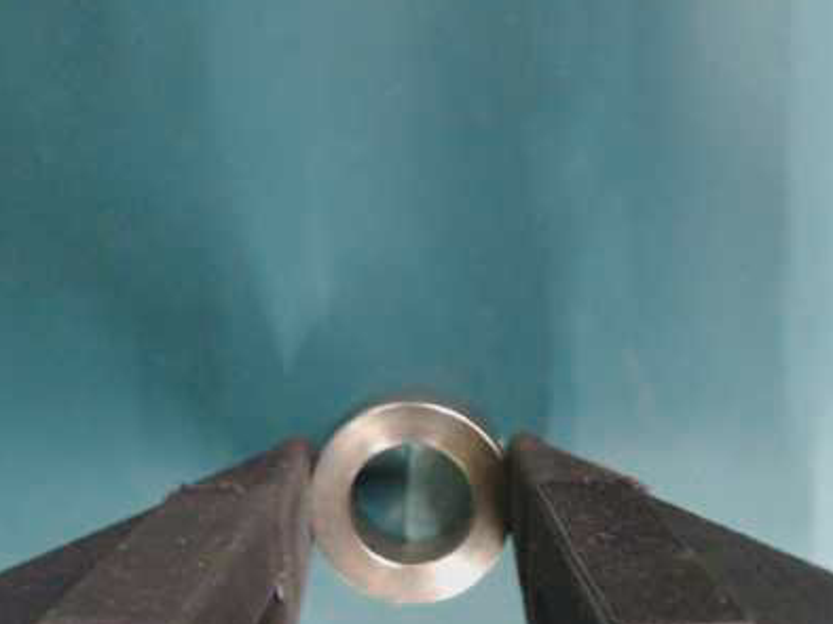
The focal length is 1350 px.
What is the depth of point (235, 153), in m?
0.159
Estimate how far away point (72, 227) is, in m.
0.159
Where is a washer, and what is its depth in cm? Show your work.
Pixel: (392, 570)
Edges: (405, 398), (412, 601)
Apparent size = √((412 − 405)² + (601 − 398)²) = 203 px
Actual size ≈ 2.4 cm
Distance from the camera = focal length × actual size ÷ apparent size = 1350 × 2.4 ÷ 203 = 16.0 cm
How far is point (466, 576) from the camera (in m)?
0.160
